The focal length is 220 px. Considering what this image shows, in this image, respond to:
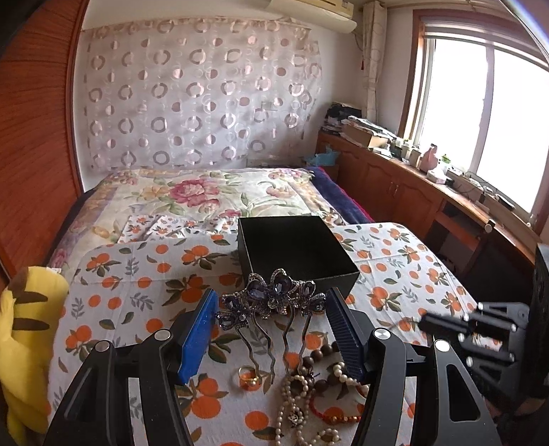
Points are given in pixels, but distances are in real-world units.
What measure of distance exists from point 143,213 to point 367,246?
0.883 metres

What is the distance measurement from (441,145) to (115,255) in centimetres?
214.4

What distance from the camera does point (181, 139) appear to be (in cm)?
175.7

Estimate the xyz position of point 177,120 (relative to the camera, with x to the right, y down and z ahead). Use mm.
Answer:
(-849, -919, 1650)

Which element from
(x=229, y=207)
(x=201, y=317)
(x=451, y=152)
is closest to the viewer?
(x=201, y=317)

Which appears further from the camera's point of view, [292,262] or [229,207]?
[229,207]

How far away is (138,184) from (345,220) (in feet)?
3.668

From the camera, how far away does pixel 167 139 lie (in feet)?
5.576

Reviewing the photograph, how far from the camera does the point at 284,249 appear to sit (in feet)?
1.086

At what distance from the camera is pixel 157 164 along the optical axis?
5.849 feet

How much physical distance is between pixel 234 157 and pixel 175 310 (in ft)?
6.509

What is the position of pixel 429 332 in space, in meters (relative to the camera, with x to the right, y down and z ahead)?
(0.146, 0.099, 0.148)

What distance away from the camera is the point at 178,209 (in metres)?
0.914

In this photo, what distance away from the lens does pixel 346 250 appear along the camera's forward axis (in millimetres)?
368

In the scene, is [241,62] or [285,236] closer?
[285,236]

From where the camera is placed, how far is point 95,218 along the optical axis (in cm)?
66.7

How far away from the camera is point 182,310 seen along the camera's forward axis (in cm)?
22.7
